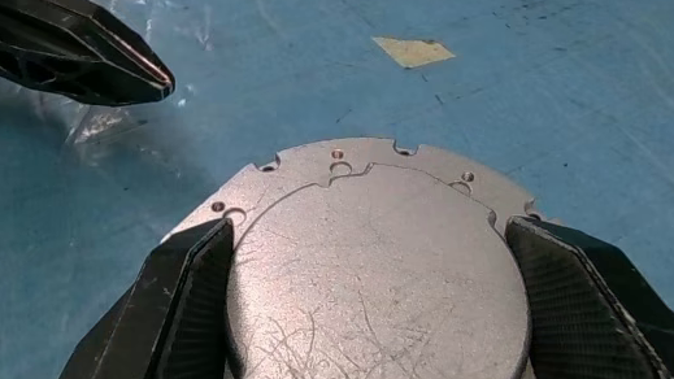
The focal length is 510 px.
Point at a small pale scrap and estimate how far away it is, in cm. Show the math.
Position in the image: (412, 55)
Edge pixels: (386, 52), (454, 56)
Span in the image = sqrt((454 - 386)^2 + (56 - 52)^2) = 68 px
Real span: about 2.9 cm
Distance from the camera = focal length * real span / span in the image = 510 * 2.9 / 68 = 21.8 cm
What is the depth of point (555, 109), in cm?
19.3
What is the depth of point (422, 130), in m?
0.19
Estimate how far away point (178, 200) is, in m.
0.16
